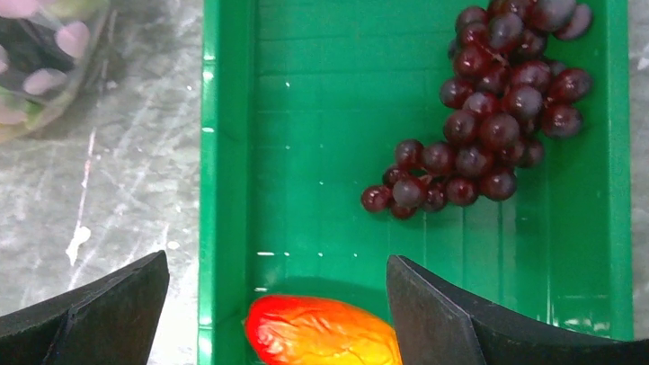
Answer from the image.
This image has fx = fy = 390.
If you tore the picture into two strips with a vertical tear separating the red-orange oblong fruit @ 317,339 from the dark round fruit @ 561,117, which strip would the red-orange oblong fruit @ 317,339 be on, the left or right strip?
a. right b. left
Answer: b.
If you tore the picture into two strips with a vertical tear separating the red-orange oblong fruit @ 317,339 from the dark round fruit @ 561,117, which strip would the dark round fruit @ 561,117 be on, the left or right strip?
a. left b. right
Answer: b.
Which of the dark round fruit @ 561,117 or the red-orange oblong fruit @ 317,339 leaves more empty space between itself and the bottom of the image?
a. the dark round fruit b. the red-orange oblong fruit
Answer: a.
